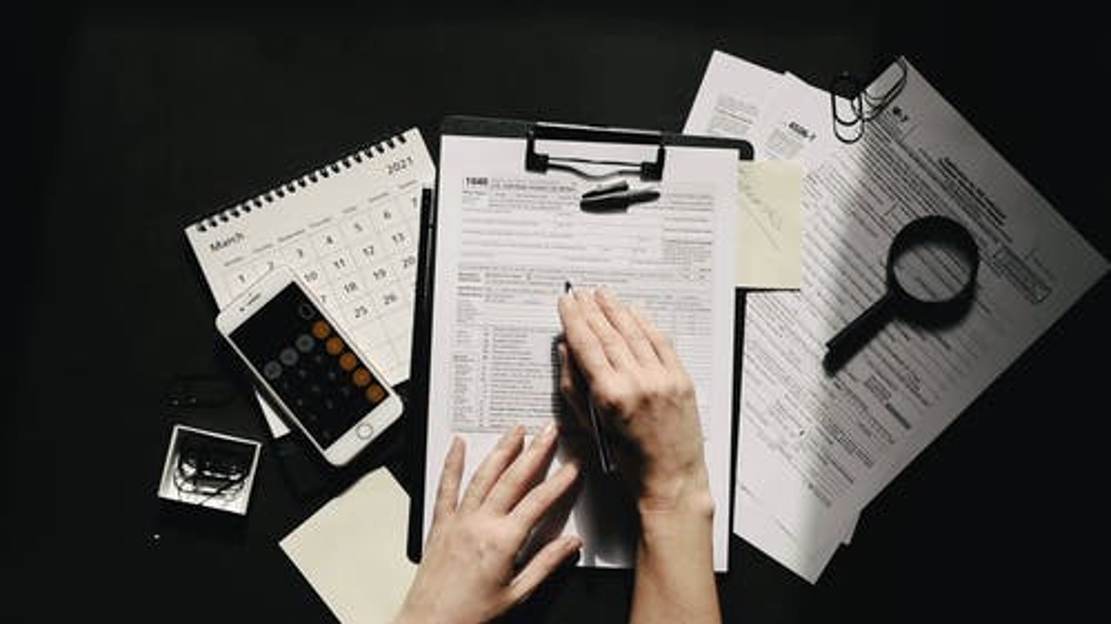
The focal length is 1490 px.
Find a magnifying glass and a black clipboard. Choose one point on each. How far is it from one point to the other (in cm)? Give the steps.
Magnifying glass: pixel (916, 285), depth ≈ 105.9 cm
Black clipboard: pixel (427, 276), depth ≈ 104.3 cm
Gap in the image plane ≈ 34.6 cm
Depth gap = 105.9 − 104.3 = 1.6 cm
Distance = √(gap in the image plane² + depth gap²) = √(34.6² + 1.6²) = 34.6 cm
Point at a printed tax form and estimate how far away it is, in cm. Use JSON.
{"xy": [845, 274], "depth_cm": 106.1}
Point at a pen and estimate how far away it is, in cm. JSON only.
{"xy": [594, 414], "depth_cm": 100.1}
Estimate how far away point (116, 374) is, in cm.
104.5
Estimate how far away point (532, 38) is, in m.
1.072
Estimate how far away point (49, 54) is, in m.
1.061
